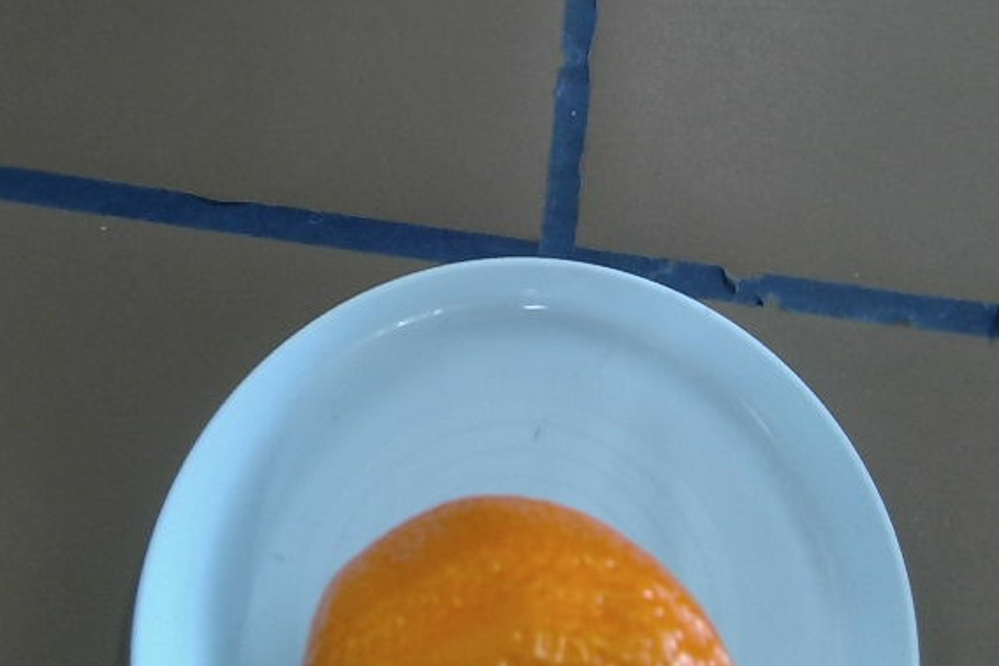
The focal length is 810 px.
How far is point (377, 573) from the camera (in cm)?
15.1
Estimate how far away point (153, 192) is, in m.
0.229
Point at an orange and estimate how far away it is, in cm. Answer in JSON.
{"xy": [489, 591], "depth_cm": 13.9}
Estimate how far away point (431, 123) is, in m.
0.234
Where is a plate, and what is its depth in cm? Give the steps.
Position in the image: (574, 383)
Endpoints: (180, 472), (867, 472)
Size in pixels = 867 - 180 = 687 px
True size ≈ 17.0 cm
Distance = focal length · true size / size in pixels = 810 · 17.0 / 687 = 20.0 cm
